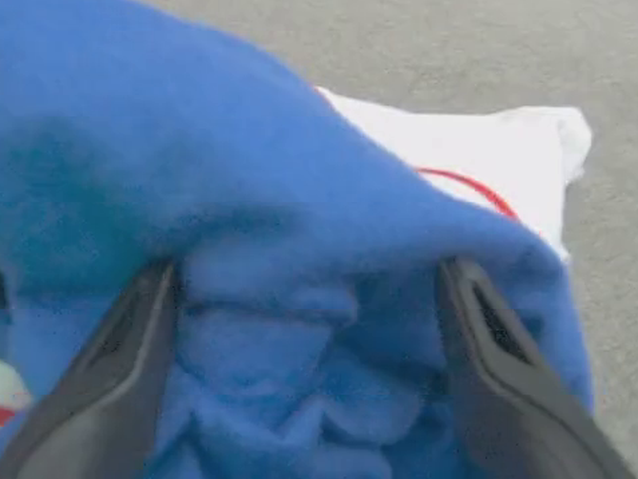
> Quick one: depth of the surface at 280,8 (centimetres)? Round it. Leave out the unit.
31
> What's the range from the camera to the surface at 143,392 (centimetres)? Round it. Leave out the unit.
9
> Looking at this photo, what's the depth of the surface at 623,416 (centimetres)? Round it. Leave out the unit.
21
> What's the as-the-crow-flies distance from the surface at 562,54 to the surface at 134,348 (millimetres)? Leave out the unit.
342
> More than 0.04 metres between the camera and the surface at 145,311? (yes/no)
Yes.
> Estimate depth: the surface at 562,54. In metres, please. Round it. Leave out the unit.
0.37
